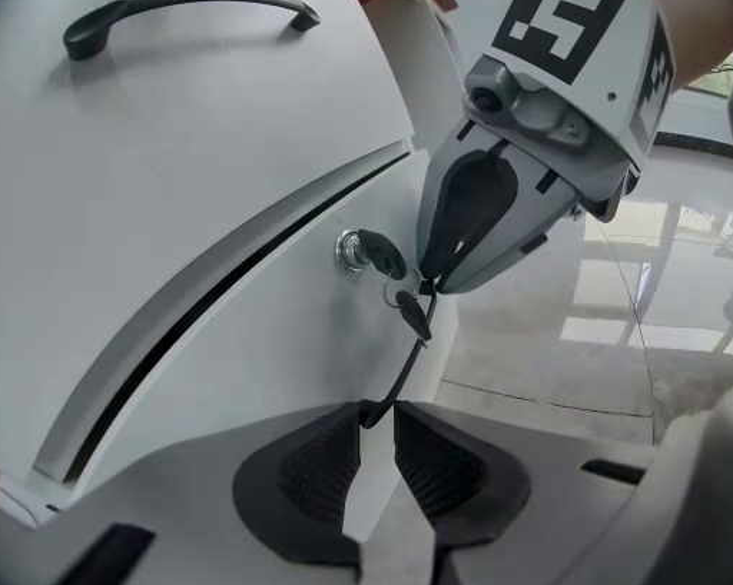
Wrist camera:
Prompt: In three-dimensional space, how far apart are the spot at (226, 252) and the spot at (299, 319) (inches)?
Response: 1.8 in.

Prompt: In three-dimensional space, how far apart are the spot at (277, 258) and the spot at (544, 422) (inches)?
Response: 12.1 in.

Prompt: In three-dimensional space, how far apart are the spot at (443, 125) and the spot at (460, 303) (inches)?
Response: 21.8 in.

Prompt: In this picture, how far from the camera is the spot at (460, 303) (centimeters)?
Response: 37.7 cm.

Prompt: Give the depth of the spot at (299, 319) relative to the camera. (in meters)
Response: 0.105 m.

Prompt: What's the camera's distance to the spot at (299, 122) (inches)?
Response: 3.6 in.

